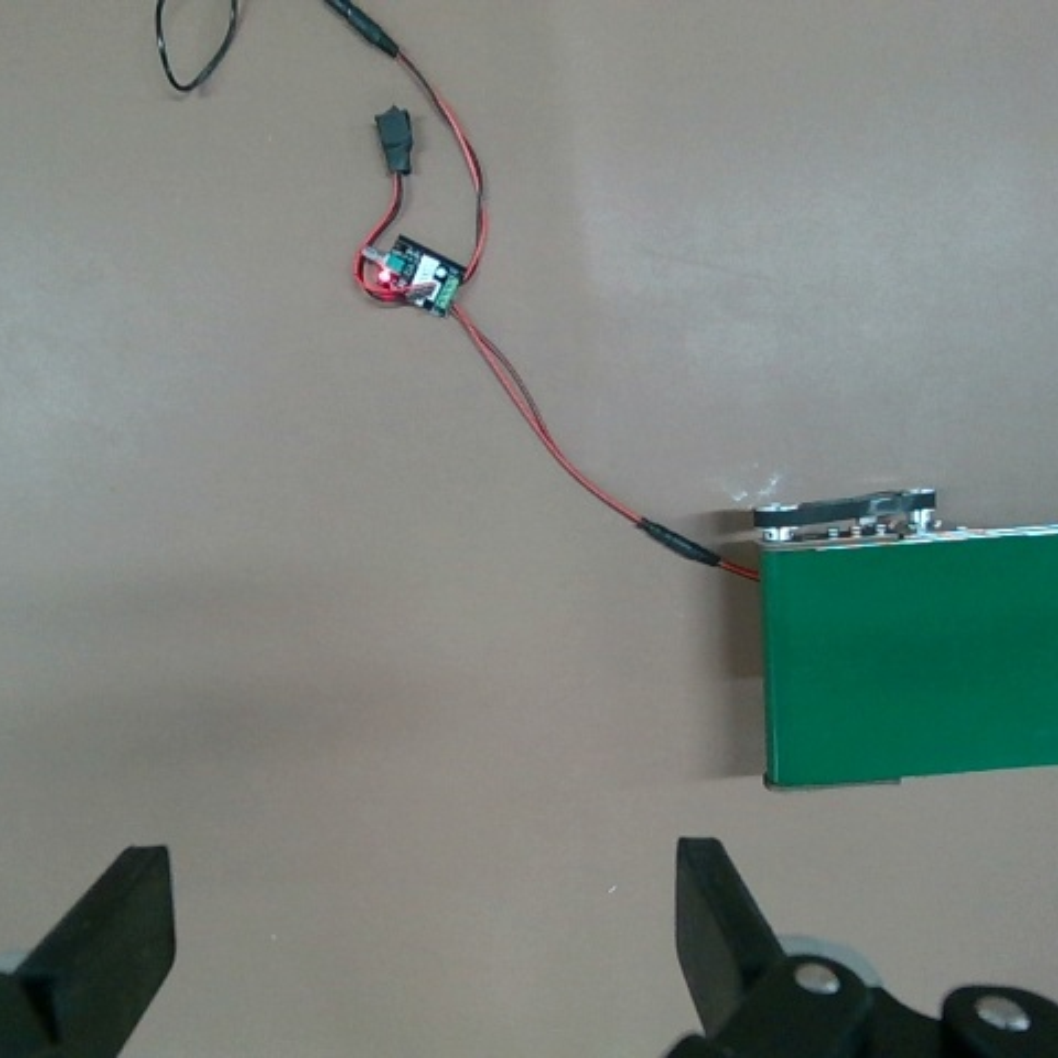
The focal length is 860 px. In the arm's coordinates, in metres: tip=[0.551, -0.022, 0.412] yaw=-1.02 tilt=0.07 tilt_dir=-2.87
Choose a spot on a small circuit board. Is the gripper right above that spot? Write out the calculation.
Small circuit board: at (435, 276)
Going straight down, the gripper lands at: (479, 536)
Error right in the image ≈ -0.024 m
Error up in the image ≈ 0.170 m
Image right, in the arm's axes = (cos(yaw), sin(yaw)) = (cos(-1.02), sin(-1.02)) = (0.523, -0.852)
Image up, in the arm's axes = (-sin(yaw), cos(yaw)) = (0.852, 0.523)
Move = error right · image right + error up · image up = -0.024 · (0.523, -0.852) + 0.170 · (0.852, 0.523) = (0.132, 0.109) m
Goal = tip + move = (0.551, -0.022) + (0.132, 0.109) = (0.683, 0.087) m
Length of the move = √(0.132² + 0.109²) = 0.171 m
Lined up (within 0.02 m)? 0.171 ≥ 0.02, so no
